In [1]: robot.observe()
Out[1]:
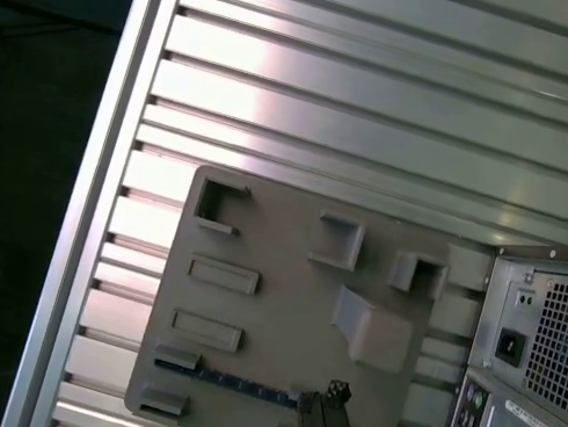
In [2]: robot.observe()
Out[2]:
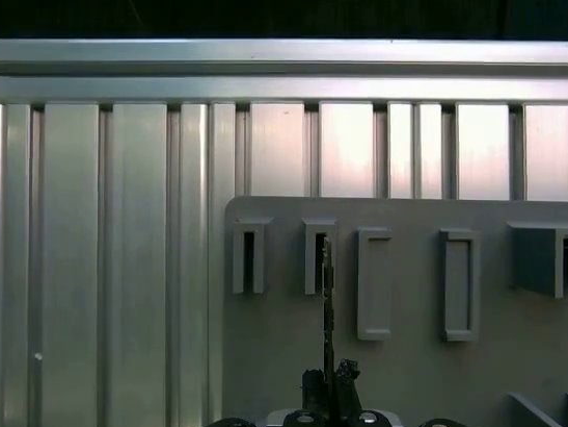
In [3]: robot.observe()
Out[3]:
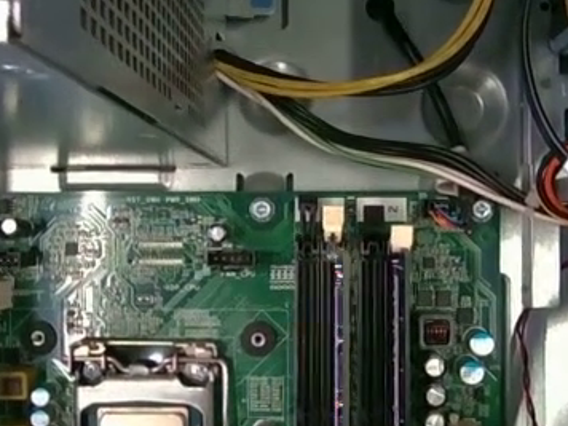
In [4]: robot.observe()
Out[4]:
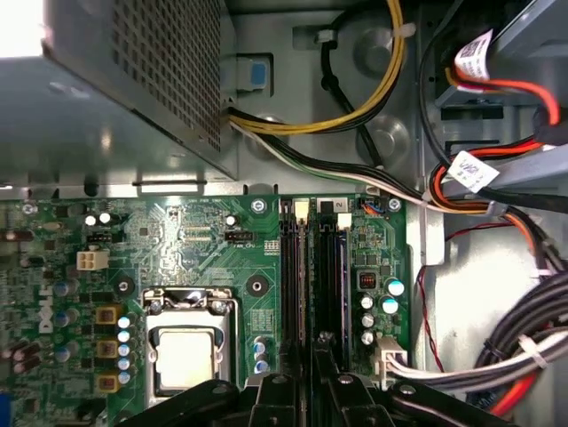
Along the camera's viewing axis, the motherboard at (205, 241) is 193 millimetres out.
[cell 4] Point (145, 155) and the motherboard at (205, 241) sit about 75 millimetres from each other.
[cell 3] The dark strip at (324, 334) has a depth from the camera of 202 millimetres.
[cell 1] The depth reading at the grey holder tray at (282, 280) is 370 millimetres.
